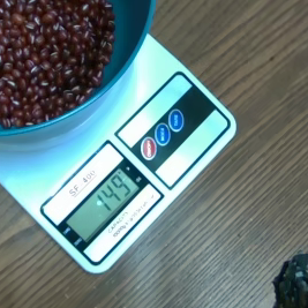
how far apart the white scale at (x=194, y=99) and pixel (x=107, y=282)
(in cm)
about 14.4 cm
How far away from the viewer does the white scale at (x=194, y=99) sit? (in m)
about 0.278 m
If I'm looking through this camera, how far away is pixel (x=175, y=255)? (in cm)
about 27.3 cm
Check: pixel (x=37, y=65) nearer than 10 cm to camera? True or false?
false
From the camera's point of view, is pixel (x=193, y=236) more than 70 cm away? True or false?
false
